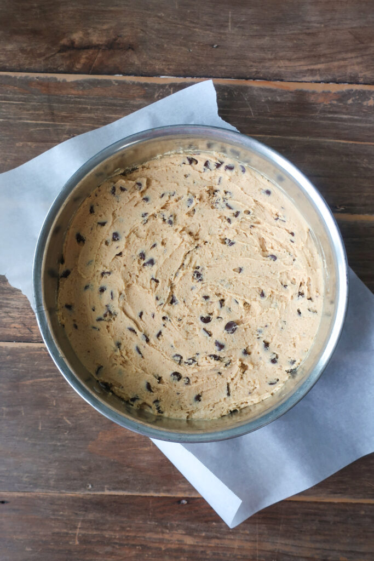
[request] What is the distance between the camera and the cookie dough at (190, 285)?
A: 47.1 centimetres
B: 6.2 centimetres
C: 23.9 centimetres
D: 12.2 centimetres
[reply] A
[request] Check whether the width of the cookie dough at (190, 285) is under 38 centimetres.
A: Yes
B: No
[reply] A
